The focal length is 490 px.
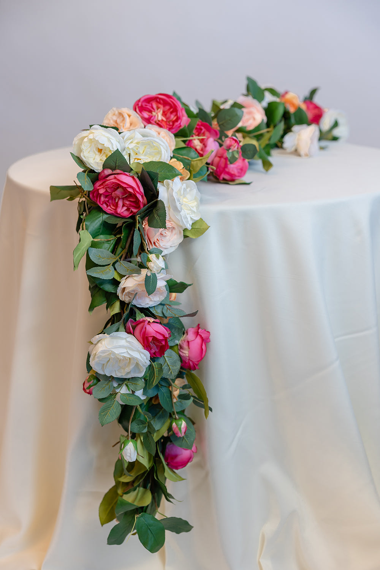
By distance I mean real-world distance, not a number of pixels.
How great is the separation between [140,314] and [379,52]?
2199 millimetres

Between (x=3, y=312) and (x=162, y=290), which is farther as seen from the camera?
(x=3, y=312)

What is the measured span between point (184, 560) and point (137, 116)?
3.09 feet

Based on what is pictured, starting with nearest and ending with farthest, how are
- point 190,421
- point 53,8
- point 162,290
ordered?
point 162,290 → point 190,421 → point 53,8

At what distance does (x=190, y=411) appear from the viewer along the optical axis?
101 centimetres

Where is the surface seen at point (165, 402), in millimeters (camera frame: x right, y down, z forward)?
(-44, 213, 881)

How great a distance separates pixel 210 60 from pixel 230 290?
185cm

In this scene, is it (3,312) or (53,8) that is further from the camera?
(53,8)

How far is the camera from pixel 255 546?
100 cm

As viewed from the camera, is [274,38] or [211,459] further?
[274,38]

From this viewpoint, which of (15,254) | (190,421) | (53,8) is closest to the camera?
(190,421)

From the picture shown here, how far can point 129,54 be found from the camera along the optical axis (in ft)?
7.68

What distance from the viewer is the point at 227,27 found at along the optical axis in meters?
2.35

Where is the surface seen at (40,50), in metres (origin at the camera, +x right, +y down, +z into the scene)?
(-0.72, -1.12, 2.34)

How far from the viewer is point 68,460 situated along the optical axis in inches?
39.5

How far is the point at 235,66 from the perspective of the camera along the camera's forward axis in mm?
2398

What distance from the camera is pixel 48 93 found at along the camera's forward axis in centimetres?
239

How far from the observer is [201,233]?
2.72 ft

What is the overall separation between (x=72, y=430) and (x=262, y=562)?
1.56ft

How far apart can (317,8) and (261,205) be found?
1.95 meters

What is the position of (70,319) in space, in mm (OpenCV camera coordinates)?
(-246, 71, 1003)

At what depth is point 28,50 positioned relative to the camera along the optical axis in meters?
2.34

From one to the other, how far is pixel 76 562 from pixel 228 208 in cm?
82
